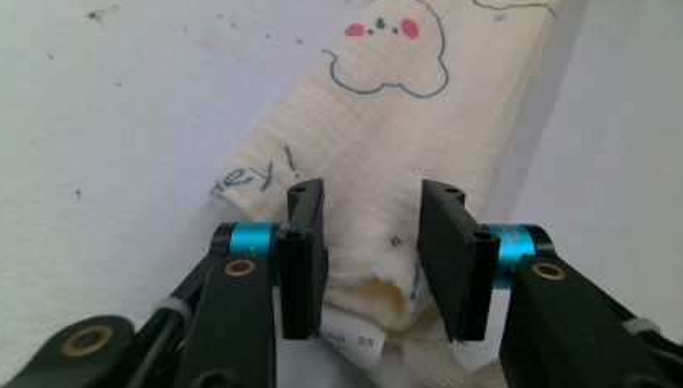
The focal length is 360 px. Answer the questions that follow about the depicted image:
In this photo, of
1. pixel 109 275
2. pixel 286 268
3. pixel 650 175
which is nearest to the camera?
pixel 286 268

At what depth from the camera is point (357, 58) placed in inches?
4.95

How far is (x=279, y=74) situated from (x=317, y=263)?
0.320 ft

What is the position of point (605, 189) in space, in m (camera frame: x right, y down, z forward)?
(0.103, -0.002, 0.139)

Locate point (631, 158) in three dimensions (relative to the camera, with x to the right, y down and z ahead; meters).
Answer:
(0.121, -0.015, 0.148)

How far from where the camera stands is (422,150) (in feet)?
0.391

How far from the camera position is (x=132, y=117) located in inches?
5.13

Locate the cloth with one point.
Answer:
(385, 120)

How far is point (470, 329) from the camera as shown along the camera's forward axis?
7.4 cm

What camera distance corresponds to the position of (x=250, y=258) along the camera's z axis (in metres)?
0.072

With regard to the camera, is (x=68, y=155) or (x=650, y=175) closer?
(x=68, y=155)

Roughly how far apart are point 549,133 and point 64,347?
168 mm

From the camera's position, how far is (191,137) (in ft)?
0.423

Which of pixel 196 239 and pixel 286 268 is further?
pixel 196 239

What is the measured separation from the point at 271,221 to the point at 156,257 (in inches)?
1.58

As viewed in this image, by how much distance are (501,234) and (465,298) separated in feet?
0.059

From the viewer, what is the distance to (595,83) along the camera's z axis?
0.552 feet

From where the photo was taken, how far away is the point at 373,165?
0.114 m
